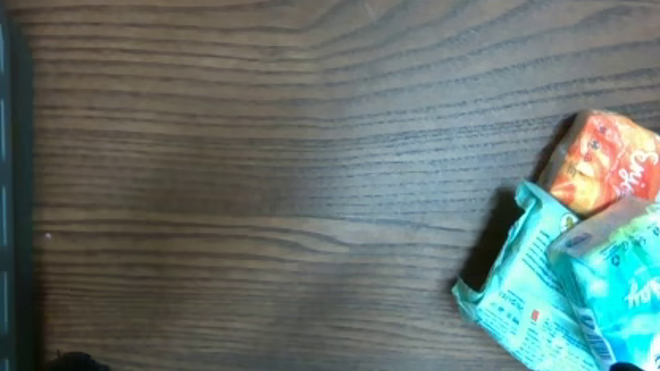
Order the point at x=34, y=83 and the point at x=640, y=211 by distance to the camera: which is closest? point at x=640, y=211
What depth would a depth sensor at the camera report for the point at x=613, y=152, in cm? Leave out the unit. 24
Based on this photo, what's the distance between the point at x=640, y=211 and the point at x=468, y=179, in cm? Leave out the unit. 8
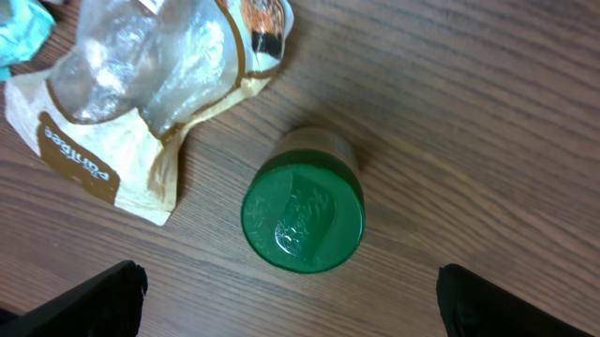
Order the point at x=42, y=227 and the point at x=561, y=274 by distance to the camera: which is closest? point at x=561, y=274
What depth would a depth sensor at the camera report for the point at x=170, y=199, in cm? Leave out the unit. 24
Based on this photo, what's the distance between the point at x=241, y=103 and the point at x=170, y=199, in cm? Leave out the unit. 10
